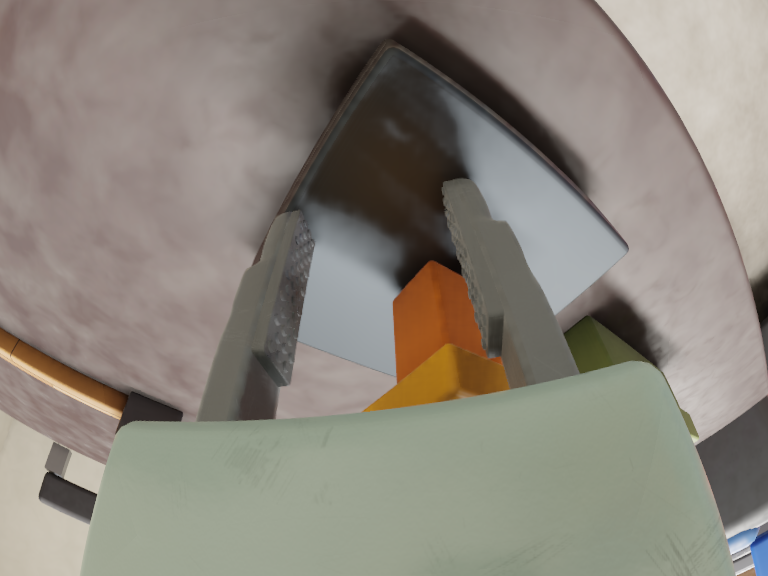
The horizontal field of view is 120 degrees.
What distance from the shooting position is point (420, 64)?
91 millimetres

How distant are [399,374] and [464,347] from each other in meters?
0.024

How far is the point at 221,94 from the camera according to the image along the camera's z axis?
13.0 cm

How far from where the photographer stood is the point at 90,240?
17.5 centimetres

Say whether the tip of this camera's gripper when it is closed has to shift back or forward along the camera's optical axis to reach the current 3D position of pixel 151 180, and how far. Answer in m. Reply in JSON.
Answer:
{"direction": "forward", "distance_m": 0.023}

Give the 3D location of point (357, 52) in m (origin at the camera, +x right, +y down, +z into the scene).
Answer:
(-0.010, -0.092, 0.123)

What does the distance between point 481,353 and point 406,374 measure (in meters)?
0.024

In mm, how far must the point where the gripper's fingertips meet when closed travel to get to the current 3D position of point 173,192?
109

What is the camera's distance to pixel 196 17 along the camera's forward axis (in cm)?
10.5

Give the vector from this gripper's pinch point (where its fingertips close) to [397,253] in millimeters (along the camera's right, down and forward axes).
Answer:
(8, 20, 4)

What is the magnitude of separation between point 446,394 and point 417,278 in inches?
2.38

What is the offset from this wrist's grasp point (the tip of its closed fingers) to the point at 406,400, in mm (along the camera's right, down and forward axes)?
(9, 61, -40)

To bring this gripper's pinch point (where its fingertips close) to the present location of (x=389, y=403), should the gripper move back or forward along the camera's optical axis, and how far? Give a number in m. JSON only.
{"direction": "back", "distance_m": 0.034}

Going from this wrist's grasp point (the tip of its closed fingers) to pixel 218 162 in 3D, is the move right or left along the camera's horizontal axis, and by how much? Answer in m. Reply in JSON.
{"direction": "left", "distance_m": 0.074}

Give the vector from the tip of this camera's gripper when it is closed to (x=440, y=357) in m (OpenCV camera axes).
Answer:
(0.017, 0.049, -0.045)

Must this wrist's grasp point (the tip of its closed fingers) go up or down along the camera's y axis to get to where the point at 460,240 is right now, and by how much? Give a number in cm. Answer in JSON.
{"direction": "down", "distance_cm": 1.9}

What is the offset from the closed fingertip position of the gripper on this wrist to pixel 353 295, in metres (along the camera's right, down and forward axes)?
(-0.009, 0.035, 0.018)

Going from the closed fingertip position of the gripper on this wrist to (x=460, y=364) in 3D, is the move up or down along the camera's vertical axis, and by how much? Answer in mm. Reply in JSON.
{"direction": "down", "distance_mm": 50}

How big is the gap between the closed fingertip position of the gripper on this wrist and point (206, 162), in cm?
8.7

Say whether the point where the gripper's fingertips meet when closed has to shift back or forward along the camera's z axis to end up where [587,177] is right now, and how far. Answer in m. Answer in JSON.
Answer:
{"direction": "forward", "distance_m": 0.029}
